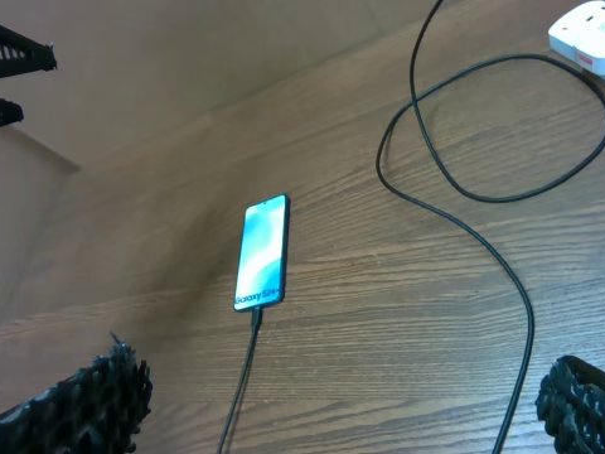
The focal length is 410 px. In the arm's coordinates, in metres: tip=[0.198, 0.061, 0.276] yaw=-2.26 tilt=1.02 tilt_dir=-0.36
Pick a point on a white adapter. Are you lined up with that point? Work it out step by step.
White adapter: at (600, 38)
Spot straight below the gripper: (524, 433)
Error right in the image ≈ 0.135 m
Error up in the image ≈ 0.328 m
Image right, in the arm's axes = (cos(yaw), sin(yaw)) = (cos(-2.26), sin(-2.26)) = (-0.636, -0.772)
Image up, in the arm's axes = (-sin(yaw), cos(yaw)) = (0.772, -0.636)
Move = error right × image right + error up × image up = 0.135 × (-0.636, -0.772) + 0.328 × (0.772, -0.636) = (0.167, -0.313) m
Target = tip + move = (0.198, 0.061) + (0.167, -0.313) = (0.365, -0.252) m
Length of the move = √(0.167² + (-0.313)²) = 0.355 m
Lined up (within 0.02 m)? 0.355 ≥ 0.02, so no
